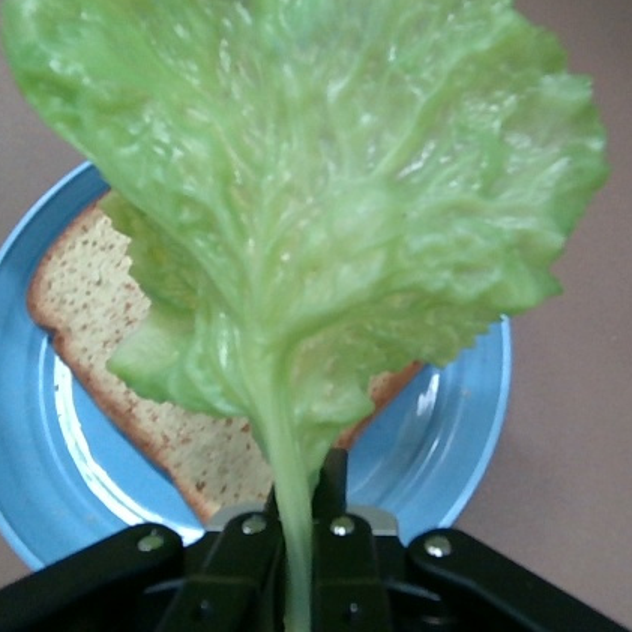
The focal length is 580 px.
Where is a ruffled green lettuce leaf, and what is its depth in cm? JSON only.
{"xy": [323, 167], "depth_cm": 10.8}
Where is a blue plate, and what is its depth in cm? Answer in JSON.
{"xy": [8, 409], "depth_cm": 20.5}
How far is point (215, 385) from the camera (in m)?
0.12
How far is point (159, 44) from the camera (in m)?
0.10
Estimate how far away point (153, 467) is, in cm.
20.7
